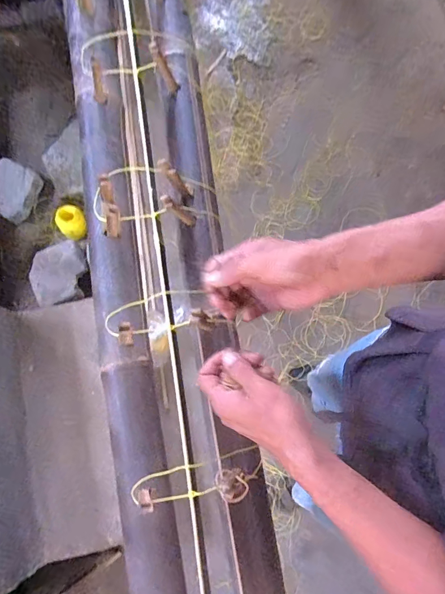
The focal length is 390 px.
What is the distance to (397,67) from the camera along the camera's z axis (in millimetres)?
1678

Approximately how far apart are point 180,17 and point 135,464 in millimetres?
602

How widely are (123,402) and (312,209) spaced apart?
4.063 ft

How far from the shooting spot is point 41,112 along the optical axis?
154.6 centimetres

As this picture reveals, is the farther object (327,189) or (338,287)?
(327,189)

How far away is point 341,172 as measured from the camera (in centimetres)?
161.1

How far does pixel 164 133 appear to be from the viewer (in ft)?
1.919

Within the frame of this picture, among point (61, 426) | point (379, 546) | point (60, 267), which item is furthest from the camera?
point (60, 267)

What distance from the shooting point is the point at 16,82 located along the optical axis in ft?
4.882

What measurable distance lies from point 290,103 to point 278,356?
101.6cm

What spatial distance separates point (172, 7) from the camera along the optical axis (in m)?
0.605

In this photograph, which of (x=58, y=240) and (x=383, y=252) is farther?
(x=58, y=240)

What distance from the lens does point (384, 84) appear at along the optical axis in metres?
1.673

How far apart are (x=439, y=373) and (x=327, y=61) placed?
5.597 feet

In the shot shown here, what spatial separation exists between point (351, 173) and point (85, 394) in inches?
51.37

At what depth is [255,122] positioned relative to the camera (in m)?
1.611

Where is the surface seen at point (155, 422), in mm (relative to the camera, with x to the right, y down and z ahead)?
(-79, 152, 443)

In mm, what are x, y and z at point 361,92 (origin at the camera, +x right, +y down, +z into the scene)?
(558, -789, 1664)

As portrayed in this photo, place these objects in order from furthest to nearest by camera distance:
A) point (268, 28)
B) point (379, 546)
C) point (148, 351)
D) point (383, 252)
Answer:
1. point (268, 28)
2. point (148, 351)
3. point (383, 252)
4. point (379, 546)

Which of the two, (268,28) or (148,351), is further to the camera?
(268,28)

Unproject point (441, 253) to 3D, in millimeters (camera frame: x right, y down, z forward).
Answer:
(190, -34, 336)

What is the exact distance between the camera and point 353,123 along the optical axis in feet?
5.366

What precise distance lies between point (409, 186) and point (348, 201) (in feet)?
0.841
